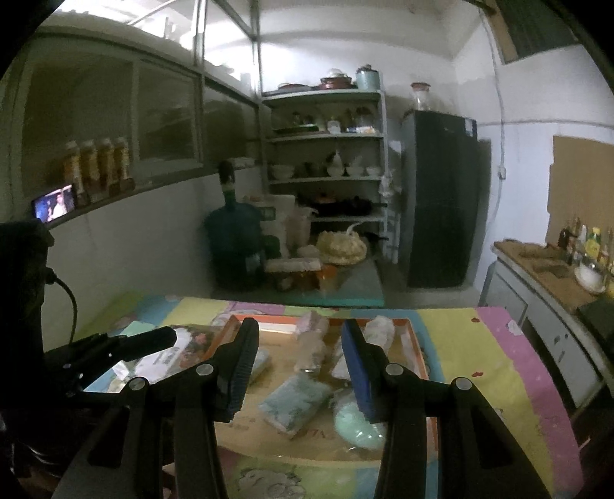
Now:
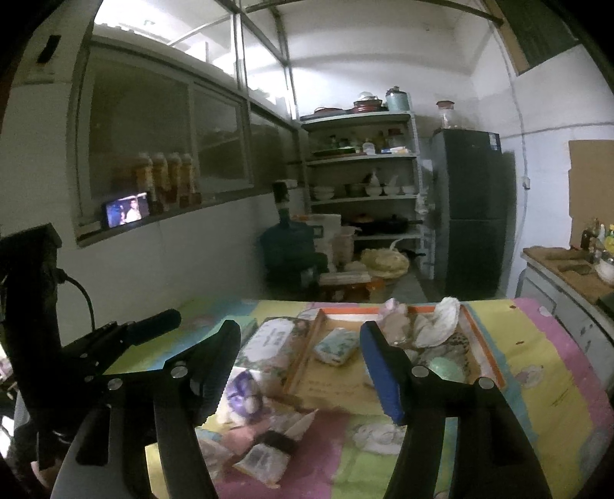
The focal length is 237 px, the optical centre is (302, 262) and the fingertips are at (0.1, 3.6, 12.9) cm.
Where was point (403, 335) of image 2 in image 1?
[315, 363]
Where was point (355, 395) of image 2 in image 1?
[250, 432]
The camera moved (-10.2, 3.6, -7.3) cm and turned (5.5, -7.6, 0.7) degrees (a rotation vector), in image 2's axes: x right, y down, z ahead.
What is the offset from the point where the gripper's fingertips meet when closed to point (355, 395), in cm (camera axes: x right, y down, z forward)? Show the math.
In image 1: (250, 432)
Lens distortion: too large to triangulate
Depth ≈ 27.6 cm
Right of the camera ≈ 7.1 cm
Down from the camera ≈ 17.9 cm
From the fingertips = (right, down, depth) − fingertips = (7.1, 17.9, 27.6) − (0.1, 3.6, 12.9) = (7.0, 14.3, 14.7) cm
Between the fingers? no
